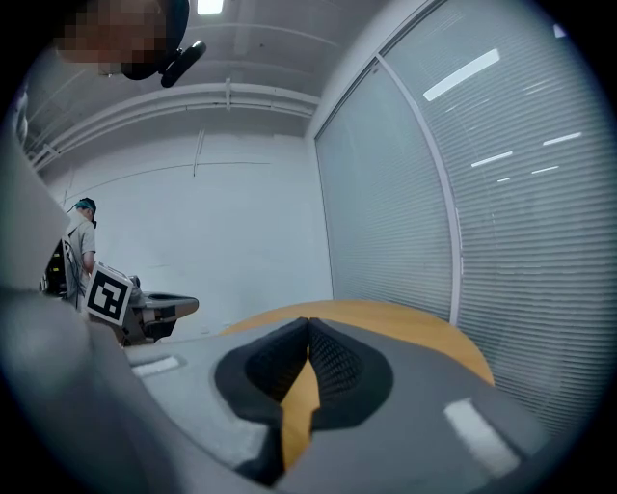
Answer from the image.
[request] I want to know how far the spot at pixel <228, 211> is from the camera.
[reply] Around 1.40 m
[request] Which is the closer of the two, the spot at pixel <300, 150> or the spot at pixel <230, 157>?
[reply] The spot at pixel <230, 157>
[request] Say the depth of the spot at pixel <265, 250>.
[reply] Around 1.51 m
[request] What's the length of the vector from the spot at pixel <265, 250> to the spot at pixel <230, 157>?
[reply] Around 1.20 m
[request] Distance from camera to the spot at pixel <240, 279>: does it exceed 0.81 m? Write 1 for yes and 0 for no.
[reply] 1
[request] Quick check: how far is the spot at pixel <228, 211> from the spot at pixel <308, 111>?
[reply] Around 1.59 m
[request] Along the viewing direction, how far away is the spot at pixel <262, 134>?
[reply] Around 1.61 m
